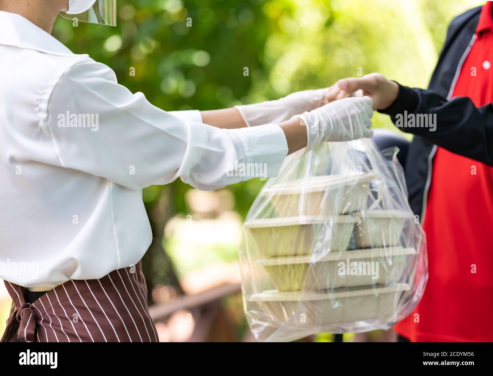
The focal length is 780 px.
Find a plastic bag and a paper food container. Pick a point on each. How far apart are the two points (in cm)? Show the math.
Plastic bag: pixel (332, 246), depth ≈ 129.0 cm
Paper food container: pixel (330, 305), depth ≈ 129.1 cm
Difference in the image plane ≈ 9.8 cm
Depth difference = 129.1 − 129.0 = 0.1 cm
Total distance = √(difference in the image plane² + depth difference²) = √(9.8² + 0.1²) = 9.8 cm
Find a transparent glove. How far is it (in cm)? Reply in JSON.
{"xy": [283, 107], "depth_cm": 148.3}
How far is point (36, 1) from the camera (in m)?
1.134
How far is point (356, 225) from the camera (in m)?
1.320
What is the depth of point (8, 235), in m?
1.103
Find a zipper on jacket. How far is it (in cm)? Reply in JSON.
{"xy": [434, 146], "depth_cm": 160.1}
